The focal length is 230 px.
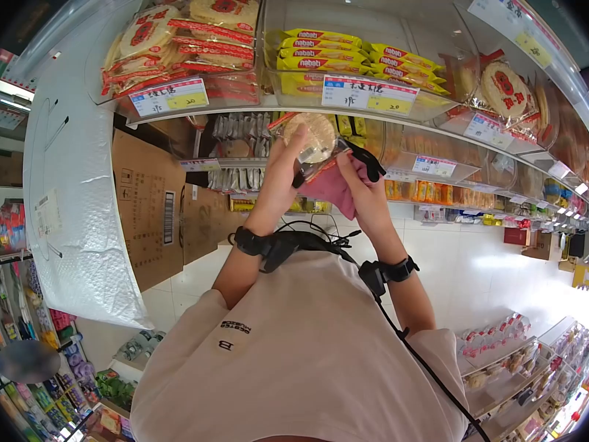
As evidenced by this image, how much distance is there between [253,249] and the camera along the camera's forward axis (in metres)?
0.346

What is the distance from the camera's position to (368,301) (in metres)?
0.359

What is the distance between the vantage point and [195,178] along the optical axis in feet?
2.150

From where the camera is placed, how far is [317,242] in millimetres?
593

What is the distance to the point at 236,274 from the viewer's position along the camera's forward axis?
0.359 m

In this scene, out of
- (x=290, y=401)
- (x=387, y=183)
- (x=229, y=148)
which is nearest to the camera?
(x=290, y=401)

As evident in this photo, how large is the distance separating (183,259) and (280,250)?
0.399 meters

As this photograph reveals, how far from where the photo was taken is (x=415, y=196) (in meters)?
0.794

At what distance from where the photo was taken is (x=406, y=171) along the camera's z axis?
0.493 meters

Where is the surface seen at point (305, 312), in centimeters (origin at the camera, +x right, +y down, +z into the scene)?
(1.5, 13.4, 31.0)

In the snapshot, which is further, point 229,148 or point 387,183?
point 387,183

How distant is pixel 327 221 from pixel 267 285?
1199 millimetres

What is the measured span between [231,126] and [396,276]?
67.4cm

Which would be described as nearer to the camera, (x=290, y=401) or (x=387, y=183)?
(x=290, y=401)

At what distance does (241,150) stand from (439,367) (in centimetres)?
76.4

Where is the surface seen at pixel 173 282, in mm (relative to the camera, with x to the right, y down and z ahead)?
(-976, 486, 1581)

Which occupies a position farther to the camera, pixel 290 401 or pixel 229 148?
pixel 229 148

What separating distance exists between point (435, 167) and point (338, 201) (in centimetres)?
23.7

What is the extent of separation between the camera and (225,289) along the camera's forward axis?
362mm

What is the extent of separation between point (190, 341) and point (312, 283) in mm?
239

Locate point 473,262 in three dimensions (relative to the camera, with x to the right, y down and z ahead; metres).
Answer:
(1.586, 0.354, 1.513)

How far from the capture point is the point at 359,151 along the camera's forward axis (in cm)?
32.4

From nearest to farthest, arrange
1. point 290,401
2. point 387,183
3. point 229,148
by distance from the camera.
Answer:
point 290,401, point 229,148, point 387,183
